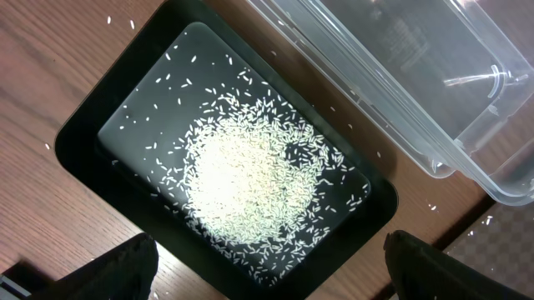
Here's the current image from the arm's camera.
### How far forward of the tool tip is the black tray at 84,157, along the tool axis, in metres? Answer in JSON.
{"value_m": 0.158}

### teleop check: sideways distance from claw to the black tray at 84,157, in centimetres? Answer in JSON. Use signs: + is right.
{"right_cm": -17.7}

